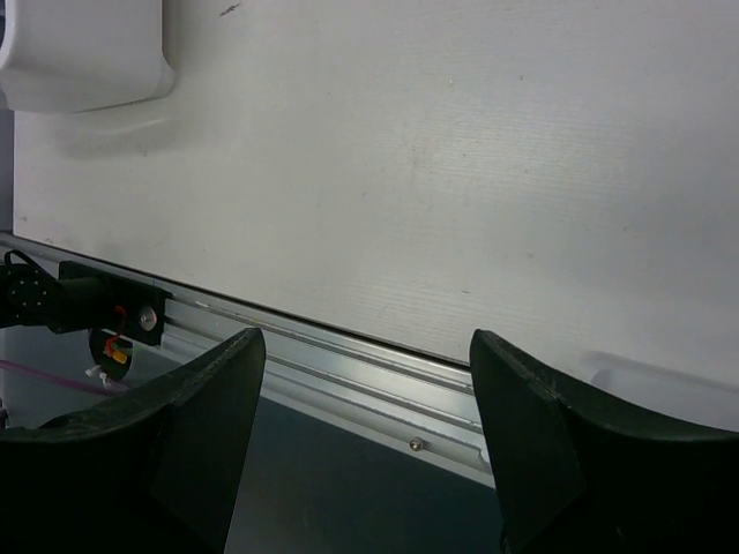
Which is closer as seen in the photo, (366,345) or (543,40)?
(543,40)

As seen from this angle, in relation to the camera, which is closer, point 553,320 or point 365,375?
point 553,320

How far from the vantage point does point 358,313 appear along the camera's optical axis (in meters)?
0.410

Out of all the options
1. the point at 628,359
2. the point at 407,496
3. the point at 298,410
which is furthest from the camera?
the point at 298,410

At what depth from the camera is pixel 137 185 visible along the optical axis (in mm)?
534

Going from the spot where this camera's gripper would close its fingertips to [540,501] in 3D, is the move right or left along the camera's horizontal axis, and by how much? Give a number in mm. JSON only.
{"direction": "right", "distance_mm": 36}

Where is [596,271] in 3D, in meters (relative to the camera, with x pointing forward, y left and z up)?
(0.319, -0.162, 0.003)

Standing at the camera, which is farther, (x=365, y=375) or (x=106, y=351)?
(x=106, y=351)

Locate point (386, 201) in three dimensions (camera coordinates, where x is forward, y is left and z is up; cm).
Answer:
(38.8, -1.6, 6.3)

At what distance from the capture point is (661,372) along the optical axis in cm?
30.5

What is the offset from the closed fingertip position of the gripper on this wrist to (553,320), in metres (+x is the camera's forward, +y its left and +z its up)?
(0.185, -0.140, -0.014)

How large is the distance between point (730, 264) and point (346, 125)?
30.1cm

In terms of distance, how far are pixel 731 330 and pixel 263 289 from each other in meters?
0.377

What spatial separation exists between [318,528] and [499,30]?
1.555 feet

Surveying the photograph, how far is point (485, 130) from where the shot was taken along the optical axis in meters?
0.346

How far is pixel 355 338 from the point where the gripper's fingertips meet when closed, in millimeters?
268

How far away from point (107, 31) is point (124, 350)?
357 millimetres

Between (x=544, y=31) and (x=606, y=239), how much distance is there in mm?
154

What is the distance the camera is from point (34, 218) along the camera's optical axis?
2.115ft

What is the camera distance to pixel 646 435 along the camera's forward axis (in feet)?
0.199

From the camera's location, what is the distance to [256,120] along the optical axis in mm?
446

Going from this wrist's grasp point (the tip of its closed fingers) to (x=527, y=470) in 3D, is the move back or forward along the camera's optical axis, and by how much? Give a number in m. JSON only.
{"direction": "back", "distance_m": 0.056}

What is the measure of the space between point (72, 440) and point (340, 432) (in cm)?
39.4

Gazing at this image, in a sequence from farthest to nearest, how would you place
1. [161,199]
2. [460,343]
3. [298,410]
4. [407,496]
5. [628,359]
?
[161,199], [298,410], [407,496], [460,343], [628,359]

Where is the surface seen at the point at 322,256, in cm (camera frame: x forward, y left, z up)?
(42.2, 4.1, 1.7)

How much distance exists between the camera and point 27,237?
2.155ft

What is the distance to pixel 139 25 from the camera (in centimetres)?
43.9
